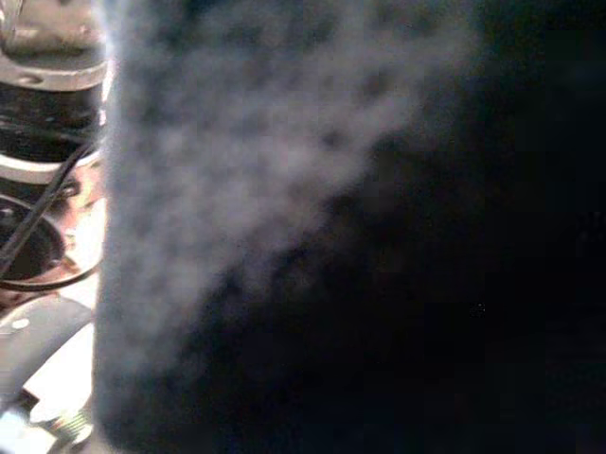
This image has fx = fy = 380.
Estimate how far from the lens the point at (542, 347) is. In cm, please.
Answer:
5.8
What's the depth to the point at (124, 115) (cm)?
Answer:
7.3
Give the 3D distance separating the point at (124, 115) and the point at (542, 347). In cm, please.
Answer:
8.2
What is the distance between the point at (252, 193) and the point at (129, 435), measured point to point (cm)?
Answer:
4.9
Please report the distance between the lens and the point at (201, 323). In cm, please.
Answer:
7.1
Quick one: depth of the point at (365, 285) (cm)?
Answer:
6.7
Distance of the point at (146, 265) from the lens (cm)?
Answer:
7.3
